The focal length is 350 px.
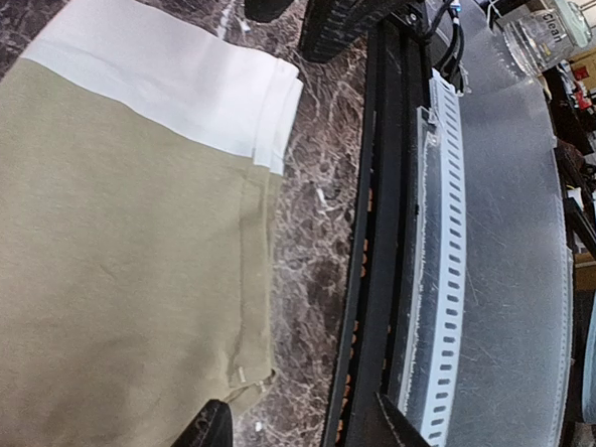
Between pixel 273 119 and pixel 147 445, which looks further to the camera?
pixel 273 119

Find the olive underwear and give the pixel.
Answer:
(108, 269)

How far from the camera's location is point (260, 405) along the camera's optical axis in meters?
0.16

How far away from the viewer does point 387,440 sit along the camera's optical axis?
69 mm

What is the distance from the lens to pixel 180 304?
0.483 ft

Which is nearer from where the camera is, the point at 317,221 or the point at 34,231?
the point at 34,231

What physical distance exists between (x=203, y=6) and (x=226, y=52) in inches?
1.59

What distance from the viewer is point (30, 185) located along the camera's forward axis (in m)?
0.12

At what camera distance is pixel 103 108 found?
0.465 ft

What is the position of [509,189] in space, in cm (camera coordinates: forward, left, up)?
(35.8, -25.3, 4.1)

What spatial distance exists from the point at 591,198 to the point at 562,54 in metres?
0.33

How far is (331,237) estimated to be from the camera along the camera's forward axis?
201 mm

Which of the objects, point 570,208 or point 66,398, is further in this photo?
point 570,208

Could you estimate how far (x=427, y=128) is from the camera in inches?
10.79

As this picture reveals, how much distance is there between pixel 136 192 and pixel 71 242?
3.7cm

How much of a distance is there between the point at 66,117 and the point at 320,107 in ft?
0.50

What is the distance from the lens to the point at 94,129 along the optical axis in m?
0.14

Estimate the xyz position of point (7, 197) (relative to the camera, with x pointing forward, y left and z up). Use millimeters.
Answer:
(112, 125, 12)
